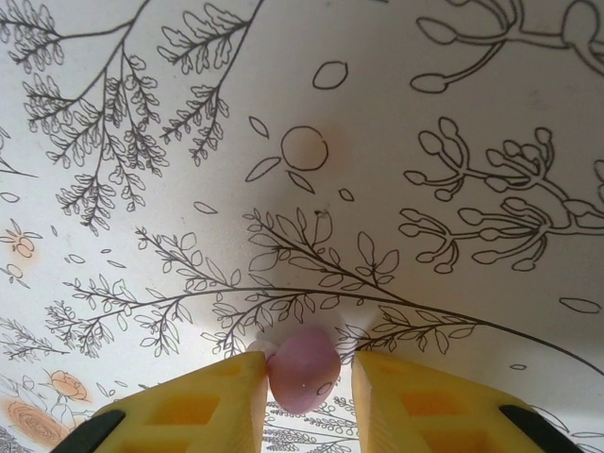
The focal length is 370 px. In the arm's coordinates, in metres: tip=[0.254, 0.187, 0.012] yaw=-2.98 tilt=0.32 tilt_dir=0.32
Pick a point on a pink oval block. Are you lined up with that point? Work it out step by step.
Pink oval block: at (305, 365)
Where the gripper would land: (309, 366)
Offset right in the picture ≈ 0.001 m
Offset up in the picture ≈ 0.007 m
Picture right, in the arm's axes = (cos(yaw), sin(yaw)) = (cos(-2.98), sin(-2.98)) = (-0.987, -0.161)
Picture up, in the arm's axes = (-sin(yaw), cos(yaw)) = (0.161, -0.987)
Move = offset right · picture right + offset up · picture up = 0.001 · (-0.987, -0.161) + 0.007 · (0.161, -0.987) = (0.000, -0.007) m
Target = tip + move = (0.254, 0.187) + (0.000, -0.007) = (0.254, 0.180) m
Length of the move = √(0.000² + (-0.007)²) = 0.007 m
Lined up (within 0.02 m)? 0.007 < 0.02, so yes
